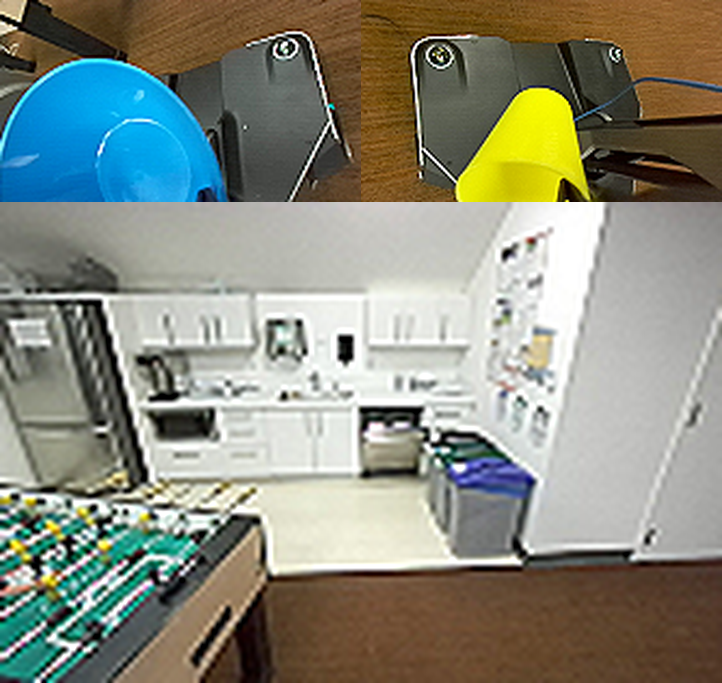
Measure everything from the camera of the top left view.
Between point 159,5 and point 257,88, the one that lies farther from the camera is point 159,5.
The distance of the blue bowl at 103,144 from point 159,5 is about 93 centimetres.
Comparing how far point 323,115 and the blue bowl at 103,144 are from the camera, the nearer is the blue bowl at 103,144.
From where the picture was taken, point 218,120 is about 55 centimetres away.
Of point 135,13 and point 296,44, the one farther from the camera is point 135,13.
Point 303,169 appears at a camera distance of 43 centimetres.
From point 218,120 to point 135,13 it is 76 centimetres.
